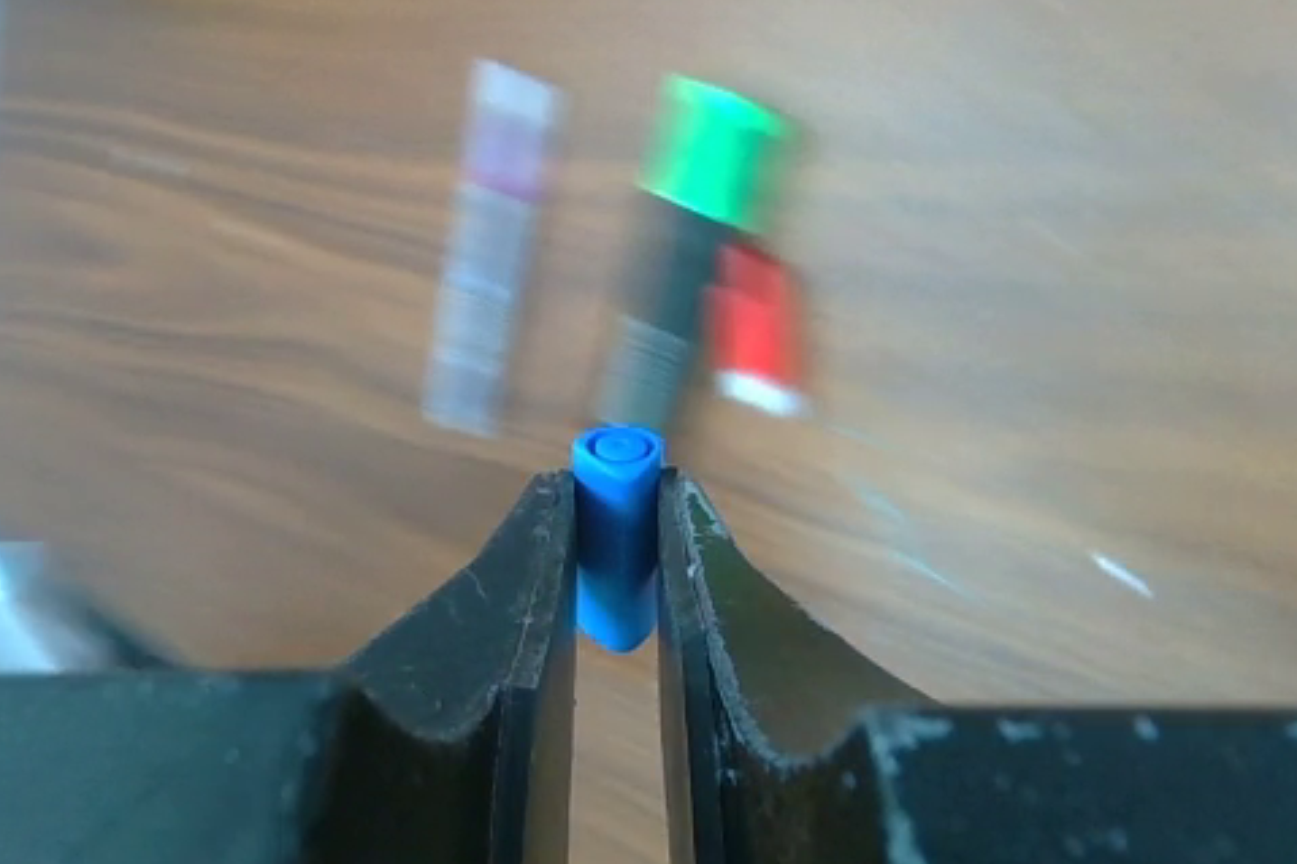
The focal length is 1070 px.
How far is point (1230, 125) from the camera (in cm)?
22.9
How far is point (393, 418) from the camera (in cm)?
38.9
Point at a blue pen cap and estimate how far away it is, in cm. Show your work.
Location: (616, 461)
Endpoints: (617, 426), (617, 651)
Size in the image = 651 - 426 = 225 px
Real size ≈ 3.1 cm
Distance = focal length * real size / size in the image = 1070 * 3.1 / 225 = 14.7 cm
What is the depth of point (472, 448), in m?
0.365
